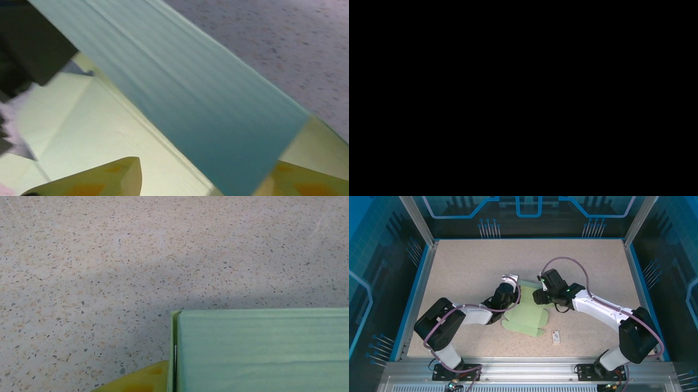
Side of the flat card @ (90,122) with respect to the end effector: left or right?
left
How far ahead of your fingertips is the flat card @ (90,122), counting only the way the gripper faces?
roughly 119 mm
